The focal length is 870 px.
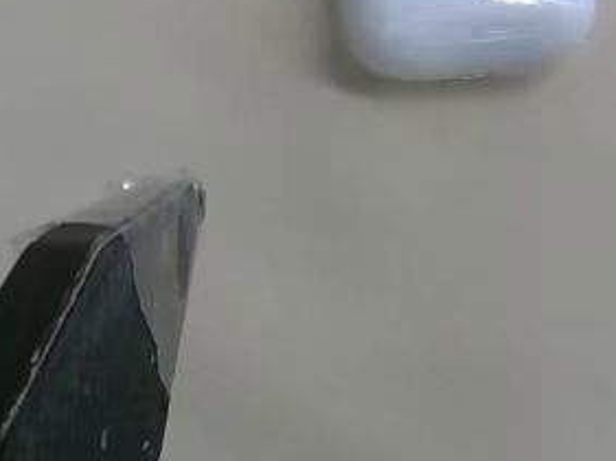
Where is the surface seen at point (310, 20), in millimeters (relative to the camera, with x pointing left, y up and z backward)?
(0, 40, -162)

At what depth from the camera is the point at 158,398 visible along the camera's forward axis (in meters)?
0.086

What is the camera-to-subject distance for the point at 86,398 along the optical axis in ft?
0.234

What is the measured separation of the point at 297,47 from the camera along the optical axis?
161mm

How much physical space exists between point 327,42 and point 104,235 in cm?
9.3

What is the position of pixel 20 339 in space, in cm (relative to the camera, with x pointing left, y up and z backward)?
(2.2, -0.8, -6.8)

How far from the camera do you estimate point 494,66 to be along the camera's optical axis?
15.6cm

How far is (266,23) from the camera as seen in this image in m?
0.162

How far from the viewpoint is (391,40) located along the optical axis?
0.156 meters

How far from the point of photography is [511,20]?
15.3 cm

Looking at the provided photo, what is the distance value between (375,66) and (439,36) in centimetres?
1.3

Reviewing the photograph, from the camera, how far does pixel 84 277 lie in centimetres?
7.3

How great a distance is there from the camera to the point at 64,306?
7.0 cm

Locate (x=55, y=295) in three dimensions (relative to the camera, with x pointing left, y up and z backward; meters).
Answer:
(0.020, -0.005, -0.071)
